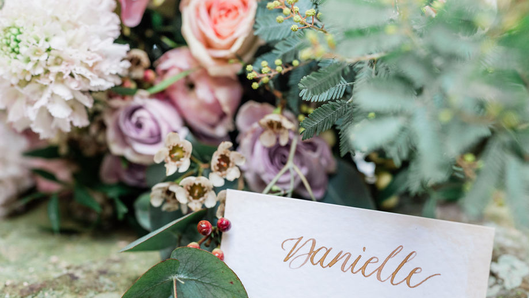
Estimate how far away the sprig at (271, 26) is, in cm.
30.7
